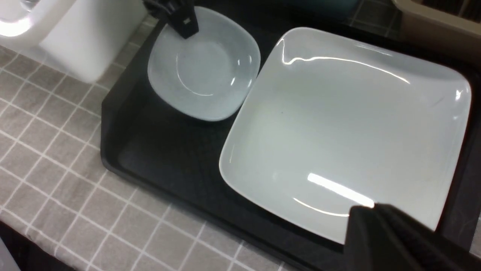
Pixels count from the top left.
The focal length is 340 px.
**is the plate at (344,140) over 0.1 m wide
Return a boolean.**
true

